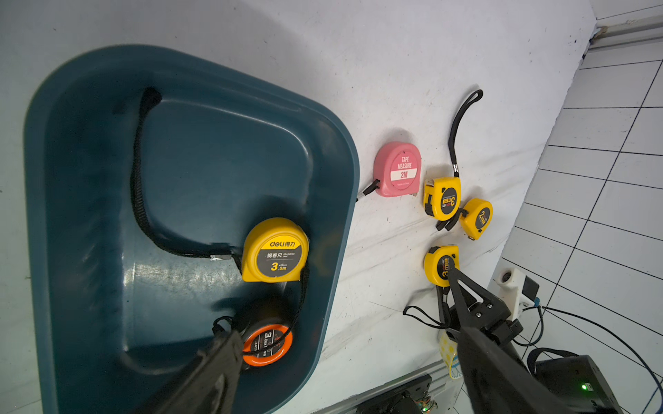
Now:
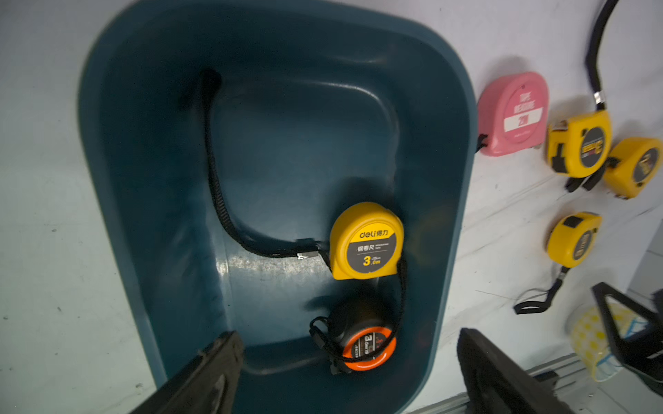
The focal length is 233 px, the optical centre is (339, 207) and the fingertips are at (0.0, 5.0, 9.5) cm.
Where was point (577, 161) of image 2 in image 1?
[439, 208]
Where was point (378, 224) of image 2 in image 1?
[287, 236]
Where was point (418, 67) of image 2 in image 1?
[324, 126]
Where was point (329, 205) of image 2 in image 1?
[247, 216]
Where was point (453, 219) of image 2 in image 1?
[342, 238]
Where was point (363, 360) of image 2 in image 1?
[261, 355]
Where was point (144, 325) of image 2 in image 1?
[43, 313]
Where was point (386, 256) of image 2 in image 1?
[292, 264]
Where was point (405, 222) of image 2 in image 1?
[311, 237]
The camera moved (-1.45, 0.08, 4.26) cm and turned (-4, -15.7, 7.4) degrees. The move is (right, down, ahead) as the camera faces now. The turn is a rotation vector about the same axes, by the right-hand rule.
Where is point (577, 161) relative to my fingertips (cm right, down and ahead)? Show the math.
Same point in image 1: (439, 208)
Lens distortion: small
With the camera's turn undone = (439, 208) rotated by (4, 15.7, -7.4) degrees = (526, 170)
Parallax in x = 526 - 577 = -51 px
Pixels from centre = 526 - 339 = 187 px
Depth = (focal length * move right - pixels from centre * move ahead) / parallax = (233 * (-1.45) - 187 * 4.26) / (-51) = (-337.85 - 796.62) / (-51) = -1134.47 / (-51) = 22.2 cm
Right of the camera ~ 22.8 cm
Down from the camera ~ -4.2 cm
From the fingertips = (right, down, depth) - fingertips = (22.8, -4.2, 22.2) - (0.0, 5.0, 9.5) = (22.8, -9.2, 12.7) cm
Would closing now pinch that exact spot? no
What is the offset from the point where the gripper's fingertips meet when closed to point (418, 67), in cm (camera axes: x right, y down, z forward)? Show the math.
Same point in image 1: (324, 126)
Lens distortion: small
With the camera's turn undone = (324, 126) rotated by (4, 15.7, -7.4) degrees = (377, 104)
Parallax in x = 377 - 418 = -41 px
Pixels from centre = 377 - 339 = 38 px
Depth = (focal length * move right - pixels from centre * move ahead) / parallax = (233 * (-1.45) - 38 * 4.26) / (-41) = (-337.85 - 161.88) / (-41) = -499.73 / (-41) = 12.2 cm
Right of the camera ~ 4.1 cm
Down from the camera ~ -6.9 cm
From the fingertips = (right, down, depth) - fingertips = (4.1, -6.9, 12.2) - (0.0, 5.0, 9.5) = (4.1, -11.9, 2.7) cm
Would closing now pinch that exact spot? no
